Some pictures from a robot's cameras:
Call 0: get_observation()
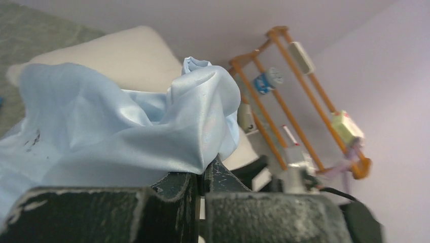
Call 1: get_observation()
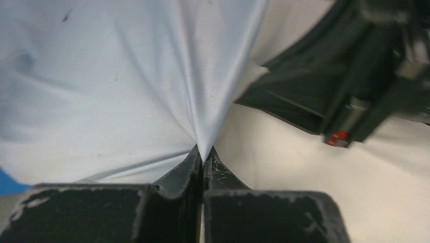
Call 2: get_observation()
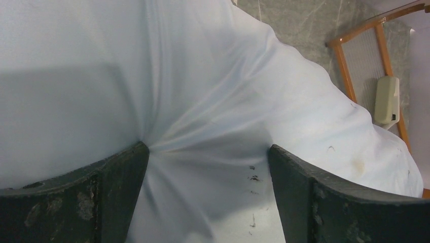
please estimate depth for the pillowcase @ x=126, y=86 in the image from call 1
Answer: 222 millimetres
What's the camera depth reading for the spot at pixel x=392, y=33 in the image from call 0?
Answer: 700 millimetres
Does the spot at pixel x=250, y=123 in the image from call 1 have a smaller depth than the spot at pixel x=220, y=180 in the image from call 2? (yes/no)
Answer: no
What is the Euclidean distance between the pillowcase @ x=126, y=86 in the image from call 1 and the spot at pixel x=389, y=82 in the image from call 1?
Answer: 211 millimetres
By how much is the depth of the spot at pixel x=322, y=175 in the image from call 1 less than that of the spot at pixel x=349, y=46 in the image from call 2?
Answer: 267 millimetres
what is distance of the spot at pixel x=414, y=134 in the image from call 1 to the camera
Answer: 179 millimetres
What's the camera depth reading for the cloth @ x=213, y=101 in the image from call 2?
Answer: 165 millimetres
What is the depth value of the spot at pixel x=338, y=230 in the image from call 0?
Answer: 30 millimetres
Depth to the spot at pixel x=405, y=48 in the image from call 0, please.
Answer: 670 millimetres
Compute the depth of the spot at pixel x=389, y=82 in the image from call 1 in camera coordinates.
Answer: 113 millimetres
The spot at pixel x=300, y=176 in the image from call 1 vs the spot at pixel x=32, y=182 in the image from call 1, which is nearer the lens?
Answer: the spot at pixel x=300, y=176 in the image from call 1
